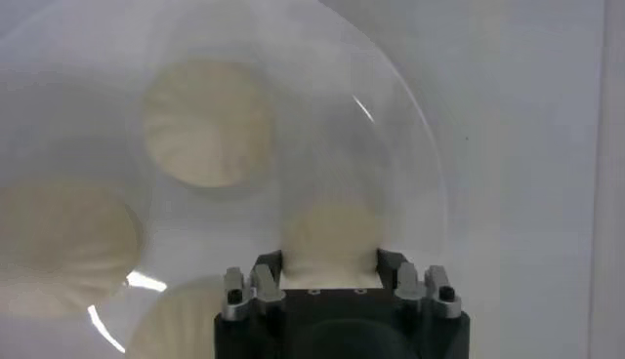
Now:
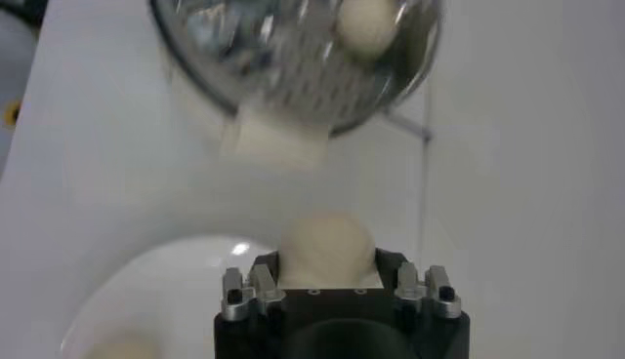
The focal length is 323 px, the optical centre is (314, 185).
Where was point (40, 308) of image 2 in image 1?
out of view
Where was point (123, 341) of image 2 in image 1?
[66, 189]
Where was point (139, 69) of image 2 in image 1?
out of view
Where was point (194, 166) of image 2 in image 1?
out of view
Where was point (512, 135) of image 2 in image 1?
out of view
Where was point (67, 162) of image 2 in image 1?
out of view
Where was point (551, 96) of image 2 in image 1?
out of view
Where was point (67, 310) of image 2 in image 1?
out of view
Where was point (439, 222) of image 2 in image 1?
out of view
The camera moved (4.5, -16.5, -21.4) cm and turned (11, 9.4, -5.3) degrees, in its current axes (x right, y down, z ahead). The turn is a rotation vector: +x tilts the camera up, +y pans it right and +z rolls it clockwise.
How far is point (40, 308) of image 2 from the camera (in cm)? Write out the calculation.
In image 1: out of view, so can't triangulate
Estimated depth ≈ 35.9 cm
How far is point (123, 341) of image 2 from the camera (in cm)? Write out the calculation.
In image 1: (66, 189)
Lens distortion: small
With the camera's turn undone = (66, 189) rotated by (-11, -9.4, 5.3) degrees = (-39, 228)
Shift in x = -39 - 123 = -162 px
Pixels from centre = -39 - 314 = -353 px
Depth = (focal length · move right - pixels from centre · move ahead) / shift = (323 · 4.5 - (-353) · (-21.4)) / (-162) = (1453.5 - 7554.2) / (-162) = -6100.7 / (-162) = 37.7 cm
